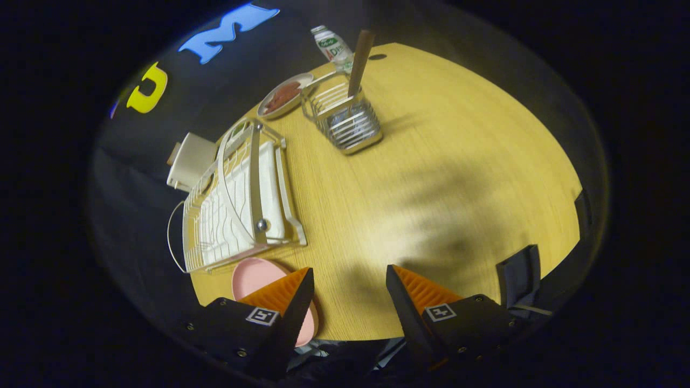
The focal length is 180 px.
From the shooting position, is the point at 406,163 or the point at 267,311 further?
the point at 406,163

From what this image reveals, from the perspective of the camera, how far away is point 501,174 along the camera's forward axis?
0.162 meters

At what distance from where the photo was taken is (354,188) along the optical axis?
0.785ft

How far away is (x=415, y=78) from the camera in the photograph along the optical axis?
0.247m

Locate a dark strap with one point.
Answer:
[518, 277]

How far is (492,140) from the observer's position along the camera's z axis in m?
0.174

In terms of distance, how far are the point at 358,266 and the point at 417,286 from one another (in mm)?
114

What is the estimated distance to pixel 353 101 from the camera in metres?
0.165

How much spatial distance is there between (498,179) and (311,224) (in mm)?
268

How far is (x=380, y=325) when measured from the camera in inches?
6.48

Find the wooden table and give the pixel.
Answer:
(458,178)

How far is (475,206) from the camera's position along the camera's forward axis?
0.171m

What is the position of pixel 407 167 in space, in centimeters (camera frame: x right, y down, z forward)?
(7.3, -4.9, 21.8)

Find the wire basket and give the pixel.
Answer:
(345, 118)

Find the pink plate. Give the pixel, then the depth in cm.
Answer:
(253,277), 26.1 cm

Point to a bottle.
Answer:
[333,46]

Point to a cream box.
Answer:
(190, 159)

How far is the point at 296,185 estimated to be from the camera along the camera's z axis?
285 millimetres

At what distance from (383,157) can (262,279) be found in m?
0.303

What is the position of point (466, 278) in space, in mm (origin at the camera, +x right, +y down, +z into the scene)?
(130, 100, 149)

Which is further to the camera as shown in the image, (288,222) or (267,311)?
(288,222)

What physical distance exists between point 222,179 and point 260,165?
181 millimetres

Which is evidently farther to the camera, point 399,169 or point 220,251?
point 220,251
